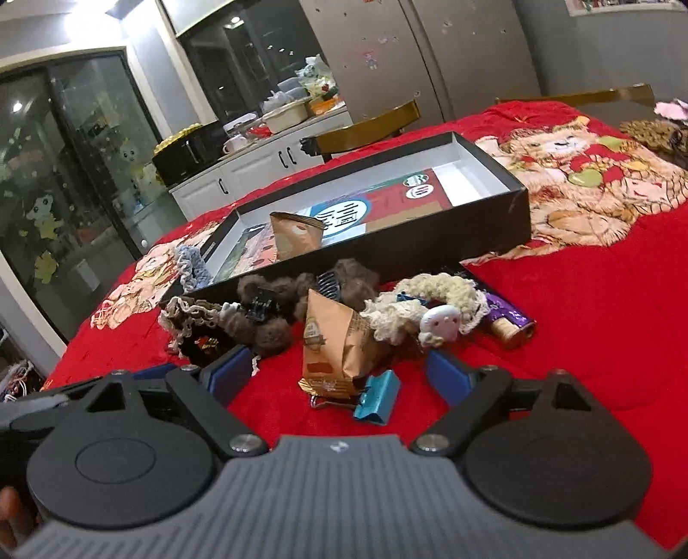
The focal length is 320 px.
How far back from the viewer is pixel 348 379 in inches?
5.51

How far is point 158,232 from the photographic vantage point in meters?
2.05

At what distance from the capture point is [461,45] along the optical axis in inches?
41.81

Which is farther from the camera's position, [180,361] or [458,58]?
[458,58]

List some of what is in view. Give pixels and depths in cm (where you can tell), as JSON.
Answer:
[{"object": "tan pyramid packet", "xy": [340, 344], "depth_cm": 14.5}, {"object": "purple tube", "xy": [512, 320], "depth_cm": 14.7}, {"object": "black shallow box", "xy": [495, 211], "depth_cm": 19.0}, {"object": "cream scrunchie", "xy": [430, 308]}, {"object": "blue binder clip", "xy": [376, 402], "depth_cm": 14.1}]

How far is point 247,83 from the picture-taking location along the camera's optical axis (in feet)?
6.58

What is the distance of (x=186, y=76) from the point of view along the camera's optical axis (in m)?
1.88

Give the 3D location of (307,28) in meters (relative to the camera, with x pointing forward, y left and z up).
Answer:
(1.719, 0.231, 1.687)

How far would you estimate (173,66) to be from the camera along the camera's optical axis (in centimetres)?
183.1

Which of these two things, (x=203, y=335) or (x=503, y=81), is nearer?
(x=203, y=335)

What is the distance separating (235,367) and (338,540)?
0.09m

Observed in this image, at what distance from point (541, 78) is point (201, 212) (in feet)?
7.34

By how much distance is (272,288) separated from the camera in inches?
8.79

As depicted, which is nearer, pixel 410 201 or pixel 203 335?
pixel 203 335

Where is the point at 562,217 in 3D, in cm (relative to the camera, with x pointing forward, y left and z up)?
(20.6, -17.4, 4.4)

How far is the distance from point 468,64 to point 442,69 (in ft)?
0.41

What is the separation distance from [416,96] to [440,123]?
0.16 meters

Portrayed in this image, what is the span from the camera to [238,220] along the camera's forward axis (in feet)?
1.46
